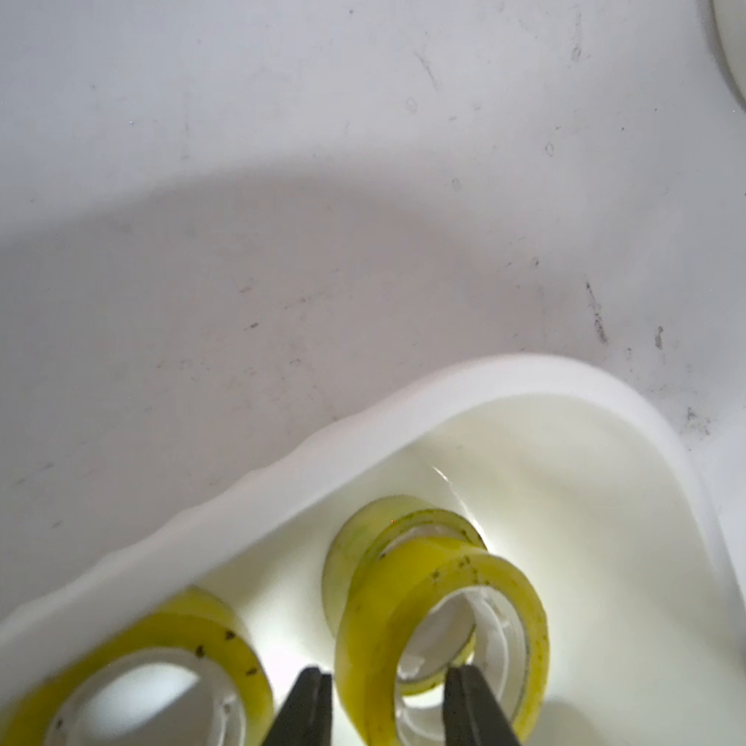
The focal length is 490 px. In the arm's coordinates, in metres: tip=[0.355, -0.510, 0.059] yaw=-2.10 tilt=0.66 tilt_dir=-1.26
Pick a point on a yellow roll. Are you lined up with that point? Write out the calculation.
Yellow roll: at (192, 624)
Where the gripper would land, going straight down: (389, 680)
Gap right in the image ≈ -0.034 m
Gap up in the image ≈ 0.010 m
Image right, in the arm's axes = (cos(yaw), sin(yaw)) = (cos(-2.10), sin(-2.10)) = (-0.505, -0.863)
Image up, in the arm's axes = (-sin(yaw), cos(yaw)) = (0.863, -0.505)
Move = gap right × image right + gap up × image up = -0.034 × (-0.505, -0.863) + 0.010 × (0.863, -0.505) = (0.026, 0.024) m
Target = tip + move = (0.355, -0.510) + (0.026, 0.024) = (0.381, -0.486) m
Length of the move = √(0.026² + 0.024²) = 0.035 m
Lined up (within 0.02 m)? 0.035 ≥ 0.02, so no
